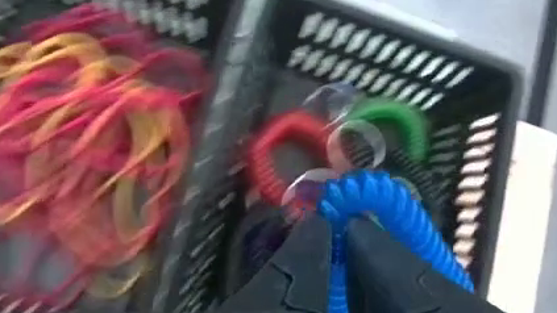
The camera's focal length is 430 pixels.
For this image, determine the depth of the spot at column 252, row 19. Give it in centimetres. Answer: 16.4 centimetres
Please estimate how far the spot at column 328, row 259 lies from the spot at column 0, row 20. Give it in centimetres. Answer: 18.5 centimetres
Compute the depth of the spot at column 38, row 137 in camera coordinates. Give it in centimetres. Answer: 16.8 centimetres
